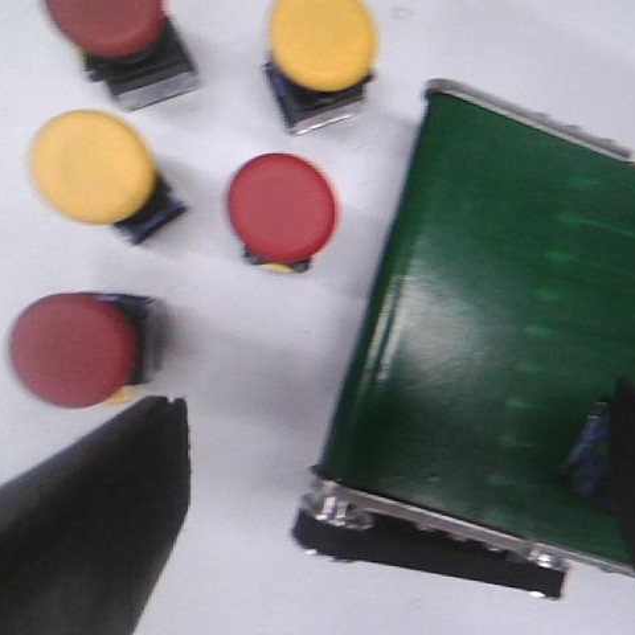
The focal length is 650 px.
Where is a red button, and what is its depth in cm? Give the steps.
Pixel: (283, 211)
Endpoints: (250, 162), (314, 253)
Span in the image = sqrt((314 - 250)**2 + (253 - 162)**2) = 111 px
Physical span ~ 3.8 cm
Depth = focal length * physical span / span in the image = 650 * 3.8 / 111 = 22.3 cm
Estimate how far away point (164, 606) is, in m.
0.285
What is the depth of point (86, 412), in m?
0.281
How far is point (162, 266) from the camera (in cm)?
28.6
